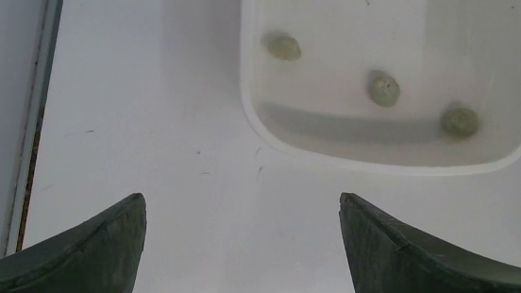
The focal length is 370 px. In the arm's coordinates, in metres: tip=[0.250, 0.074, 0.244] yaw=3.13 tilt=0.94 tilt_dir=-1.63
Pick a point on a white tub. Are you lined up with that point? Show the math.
White tub: at (436, 8)
Spot straight below the gripper: (232, 189)
Error right in the image ≈ 0.227 m
Error up in the image ≈ 0.194 m
Image right, in the arm's axes = (cos(yaw), sin(yaw)) = (cos(3.13), sin(3.13)) = (-1.000, 0.012)
Image up, in the arm's axes = (-sin(yaw), cos(yaw)) = (-0.012, -1.000)
Move = error right × image right + error up × image up = 0.227 × (-1.000, 0.012) + 0.194 × (-0.012, -1.000) = (-0.229, -0.191) m
Goal = tip + move = (0.250, 0.074) + (-0.229, -0.191) = (0.021, -0.117) m
Distance to move = √((-0.229)² + (-0.191)²) = 0.298 m
Lined up (within 0.02 m)? 0.298 ≥ 0.02, so no
